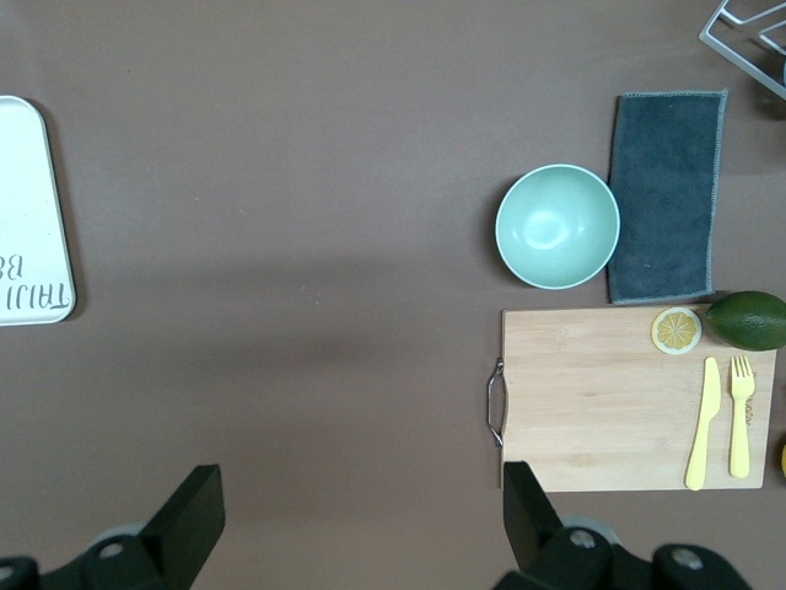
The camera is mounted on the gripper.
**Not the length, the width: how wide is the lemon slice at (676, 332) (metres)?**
0.060 metres or so.

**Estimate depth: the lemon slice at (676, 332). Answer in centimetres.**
Roughly 56.3 centimetres.

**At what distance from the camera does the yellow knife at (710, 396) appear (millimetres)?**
It's 577 millimetres away.

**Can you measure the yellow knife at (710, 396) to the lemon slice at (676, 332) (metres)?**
Close to 0.096 metres.

